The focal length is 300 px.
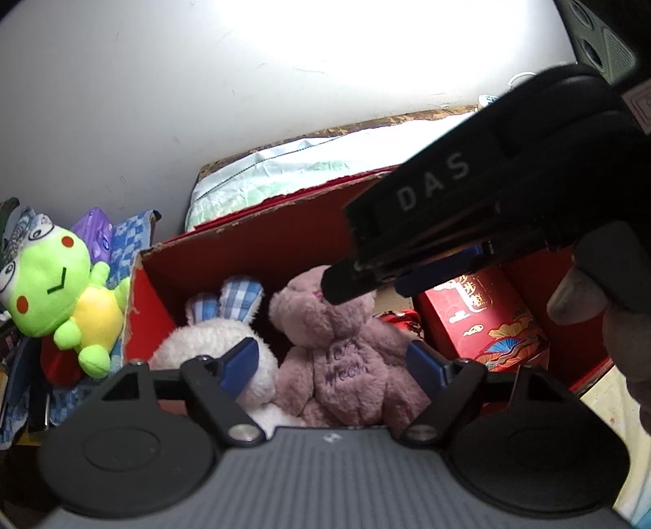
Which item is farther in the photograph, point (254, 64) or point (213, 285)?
point (254, 64)

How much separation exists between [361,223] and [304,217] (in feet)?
0.456

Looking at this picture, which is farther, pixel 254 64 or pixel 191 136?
pixel 191 136

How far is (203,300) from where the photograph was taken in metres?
0.218

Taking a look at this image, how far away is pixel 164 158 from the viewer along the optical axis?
0.502 meters

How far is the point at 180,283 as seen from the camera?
0.213 meters

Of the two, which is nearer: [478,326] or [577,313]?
[577,313]

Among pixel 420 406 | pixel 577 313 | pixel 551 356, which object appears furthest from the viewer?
pixel 551 356

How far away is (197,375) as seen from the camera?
0.278 ft

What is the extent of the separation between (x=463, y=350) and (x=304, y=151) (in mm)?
411

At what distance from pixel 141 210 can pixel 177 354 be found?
572 millimetres

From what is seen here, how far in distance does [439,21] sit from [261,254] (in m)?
0.608

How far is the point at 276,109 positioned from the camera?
512 millimetres

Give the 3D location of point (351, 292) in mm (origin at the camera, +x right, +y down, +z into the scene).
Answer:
(6, 9, 125)

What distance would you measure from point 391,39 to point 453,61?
164mm

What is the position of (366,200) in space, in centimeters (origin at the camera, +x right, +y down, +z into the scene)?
(0.8, -1.8, 7.7)

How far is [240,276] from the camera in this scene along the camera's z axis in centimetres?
22.4

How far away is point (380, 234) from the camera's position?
0.077 meters

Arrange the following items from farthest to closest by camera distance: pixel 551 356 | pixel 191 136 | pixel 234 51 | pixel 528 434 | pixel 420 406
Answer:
pixel 191 136
pixel 234 51
pixel 551 356
pixel 420 406
pixel 528 434

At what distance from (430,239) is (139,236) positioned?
0.515 meters

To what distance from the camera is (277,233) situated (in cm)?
21.6

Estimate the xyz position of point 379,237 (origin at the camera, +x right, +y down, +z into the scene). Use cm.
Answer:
(1.1, -0.8, 7.7)

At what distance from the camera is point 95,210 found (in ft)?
1.355
